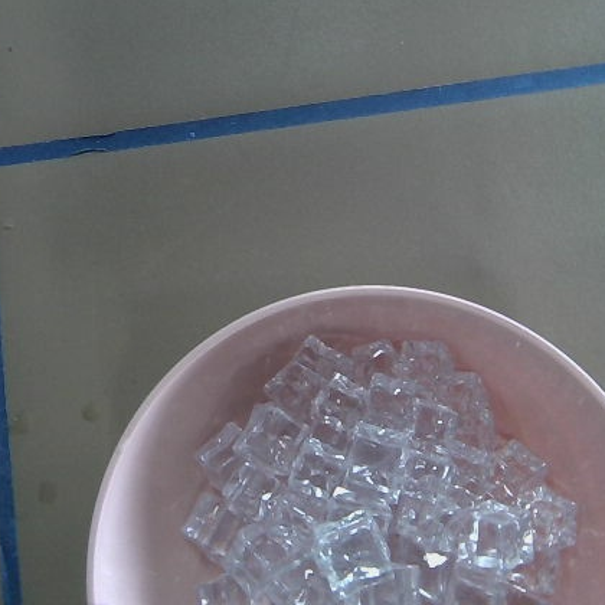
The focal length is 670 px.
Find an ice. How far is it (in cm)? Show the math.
Location: (350, 548)
Endpoints: (319, 568), (384, 537)
Apparent span = √((384 - 319)² + (568 - 537)²) = 72 px
Physical span ≈ 3.0 cm
Depth = focal length × physical span / apparent span = 670 × 3.0 / 72 = 27.9 cm
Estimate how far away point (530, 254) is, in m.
0.331
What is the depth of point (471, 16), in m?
0.342
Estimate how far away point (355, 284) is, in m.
0.336
